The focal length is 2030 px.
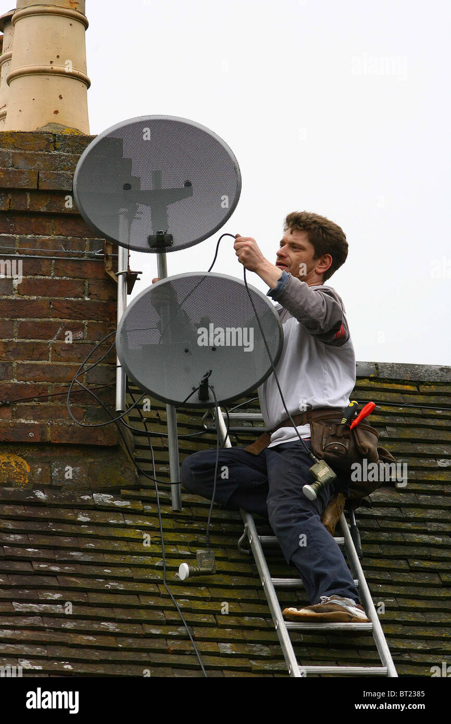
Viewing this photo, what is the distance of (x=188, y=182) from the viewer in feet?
31.3

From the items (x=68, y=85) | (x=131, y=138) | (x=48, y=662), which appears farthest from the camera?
(x=68, y=85)

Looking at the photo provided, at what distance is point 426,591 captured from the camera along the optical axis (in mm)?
9562

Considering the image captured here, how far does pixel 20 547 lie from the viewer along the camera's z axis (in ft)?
29.3

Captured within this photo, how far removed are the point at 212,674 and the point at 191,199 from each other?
2.63 meters

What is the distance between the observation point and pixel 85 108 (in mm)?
12133

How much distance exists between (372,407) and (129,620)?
181cm

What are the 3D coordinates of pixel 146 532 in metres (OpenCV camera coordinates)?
(-0.37, 0.80, 9.55)

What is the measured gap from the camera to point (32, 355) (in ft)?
33.4

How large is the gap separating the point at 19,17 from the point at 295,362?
351cm

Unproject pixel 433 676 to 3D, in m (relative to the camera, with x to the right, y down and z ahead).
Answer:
(0.86, 1.30, 8.41)

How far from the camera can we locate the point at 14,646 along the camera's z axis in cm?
767

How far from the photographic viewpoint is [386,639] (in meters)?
8.82

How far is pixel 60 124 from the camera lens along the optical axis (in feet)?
38.1

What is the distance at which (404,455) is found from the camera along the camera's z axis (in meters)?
11.6

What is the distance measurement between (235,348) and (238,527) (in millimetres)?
932

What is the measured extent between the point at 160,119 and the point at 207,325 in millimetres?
994

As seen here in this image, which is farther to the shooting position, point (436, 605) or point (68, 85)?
point (68, 85)

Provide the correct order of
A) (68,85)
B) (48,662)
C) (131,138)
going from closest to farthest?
(48,662)
(131,138)
(68,85)

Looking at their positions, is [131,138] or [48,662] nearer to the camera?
[48,662]

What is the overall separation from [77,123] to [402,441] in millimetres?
2676

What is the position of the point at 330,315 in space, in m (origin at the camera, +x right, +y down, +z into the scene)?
(0.48, -0.21, 9.36)
